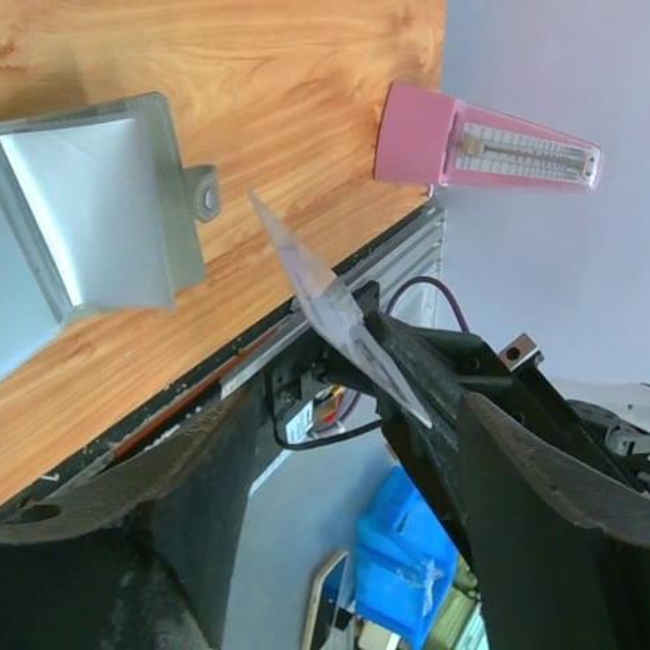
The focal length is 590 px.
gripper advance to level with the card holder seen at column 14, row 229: 4.4 inches
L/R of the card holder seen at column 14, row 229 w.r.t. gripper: Left
